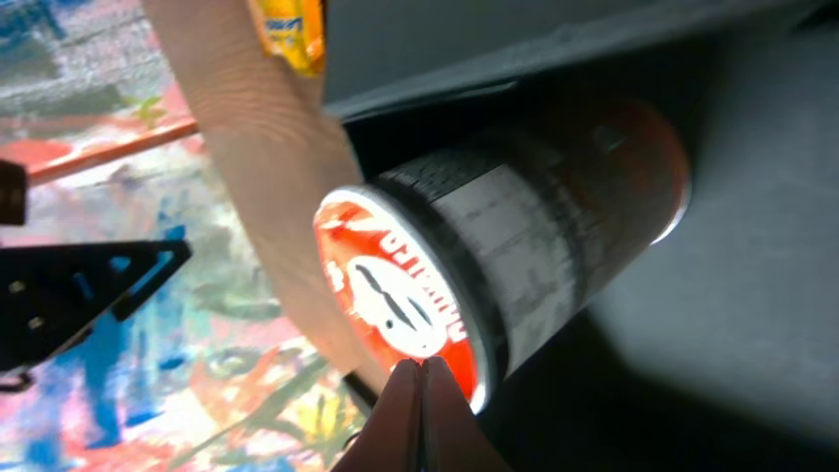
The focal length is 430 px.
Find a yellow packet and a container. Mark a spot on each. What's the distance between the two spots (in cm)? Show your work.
Yellow packet: at (286, 24), depth ≈ 26.5 cm
Container: at (473, 244), depth ≈ 9.7 cm
Difference in the image plane ≈ 16.3 cm
Depth difference = 26.5 - 9.7 = 16.8 cm
Distance = √(difference in the image plane² + depth difference²) = √(16.3² + 16.8²) = 23.4 cm
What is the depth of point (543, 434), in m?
0.21
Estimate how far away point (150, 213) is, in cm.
100.0
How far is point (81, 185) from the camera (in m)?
0.91
